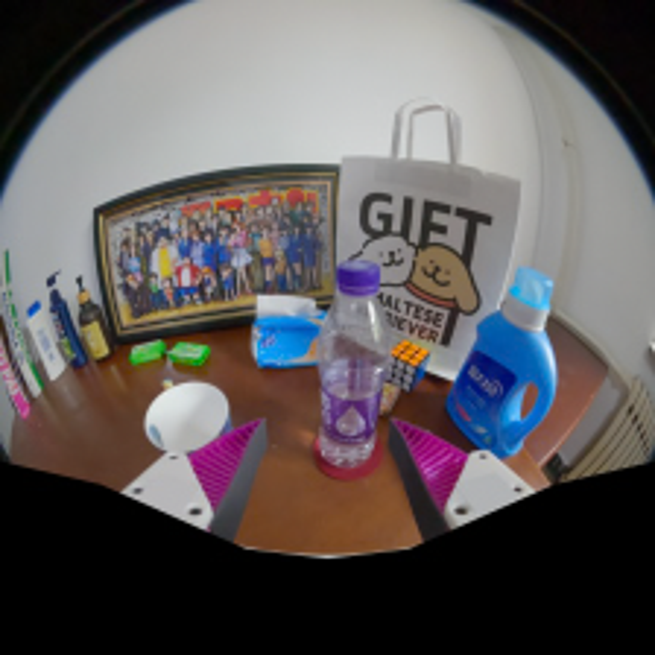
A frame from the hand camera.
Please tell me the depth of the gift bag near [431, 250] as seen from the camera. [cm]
About 33.8 cm.
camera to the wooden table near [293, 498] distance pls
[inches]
About 9.3 in.
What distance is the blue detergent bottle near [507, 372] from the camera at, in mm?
About 237 mm.
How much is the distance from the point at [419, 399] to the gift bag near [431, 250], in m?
About 0.230 m.
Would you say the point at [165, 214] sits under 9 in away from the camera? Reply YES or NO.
NO.
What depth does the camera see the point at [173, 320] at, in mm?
About 498 mm.
